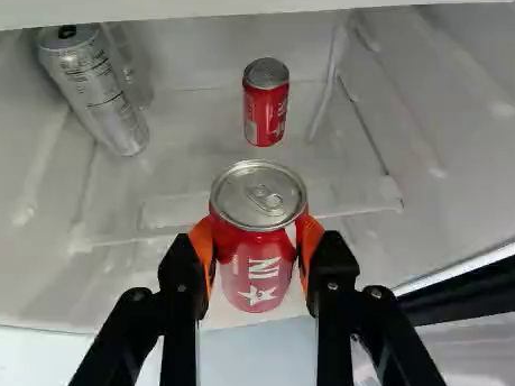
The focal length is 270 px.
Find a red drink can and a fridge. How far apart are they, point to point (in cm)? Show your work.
Red drink can: pixel (258, 199), depth ~ 15.5 cm
Fridge: pixel (434, 25), depth ~ 25.2 cm
Offset across the image ~ 23.1 cm
Depth offset = 25.2 - 15.5 = 9.7 cm
Distance = sqrt(offset across the image**2 + depth offset**2) = sqrt(23.1**2 + 9.7**2) = 25.1 cm
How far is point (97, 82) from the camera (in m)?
0.266
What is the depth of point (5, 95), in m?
0.219
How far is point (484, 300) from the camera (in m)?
0.246
